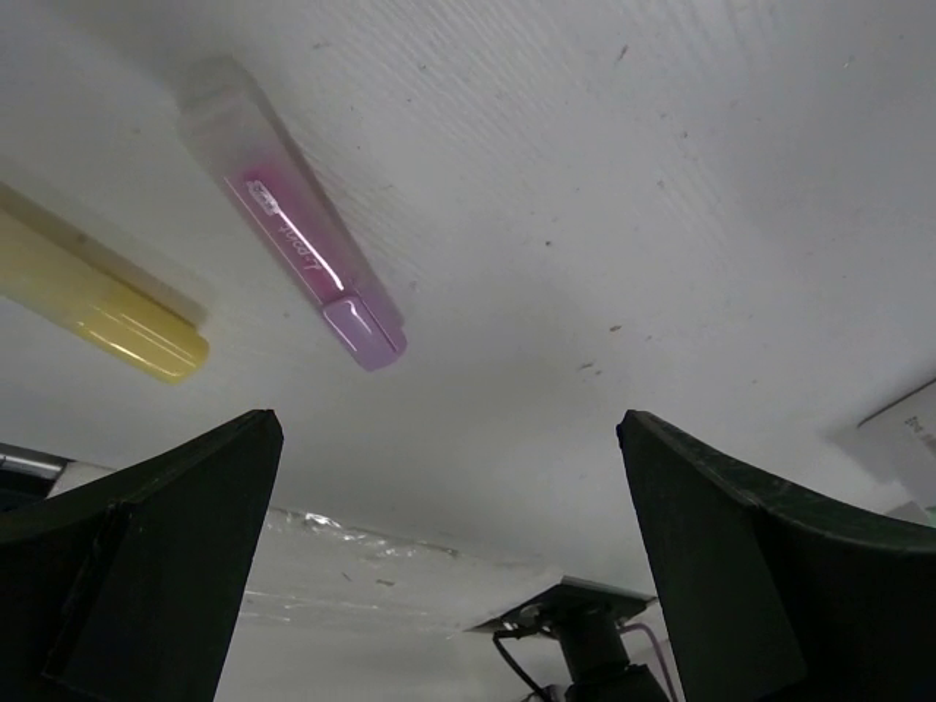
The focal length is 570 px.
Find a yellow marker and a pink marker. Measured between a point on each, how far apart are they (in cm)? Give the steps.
Yellow marker: pixel (50, 281), depth ≈ 17.5 cm
Pink marker: pixel (228, 125), depth ≈ 16.5 cm
Difference in the image plane ≈ 7.4 cm
Depth difference = 17.5 - 16.5 = 1.0 cm
Distance = sqrt(difference in the image plane^2 + depth difference^2) = sqrt(7.4^2 + 1.0^2) = 7.5 cm
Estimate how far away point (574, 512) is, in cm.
42.8
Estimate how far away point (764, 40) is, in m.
0.19
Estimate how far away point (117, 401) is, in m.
0.23
